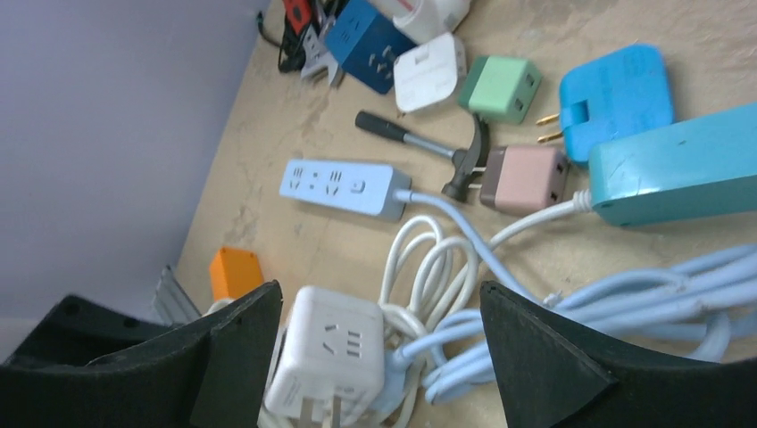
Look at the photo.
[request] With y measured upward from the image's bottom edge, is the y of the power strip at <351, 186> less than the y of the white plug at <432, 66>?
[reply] Yes
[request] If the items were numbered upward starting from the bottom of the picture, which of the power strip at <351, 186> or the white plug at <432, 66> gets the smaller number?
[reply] The power strip
